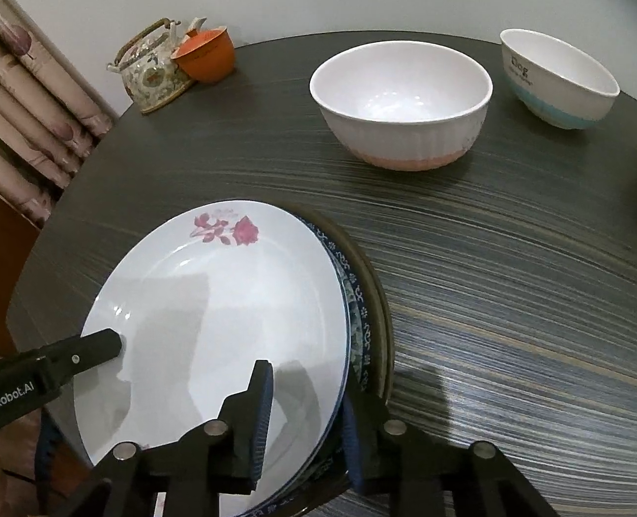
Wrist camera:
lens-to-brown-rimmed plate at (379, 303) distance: 12.6 cm
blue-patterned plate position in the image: (358, 317)
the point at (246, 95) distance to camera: 29.8 cm
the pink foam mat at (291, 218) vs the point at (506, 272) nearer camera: not in the image
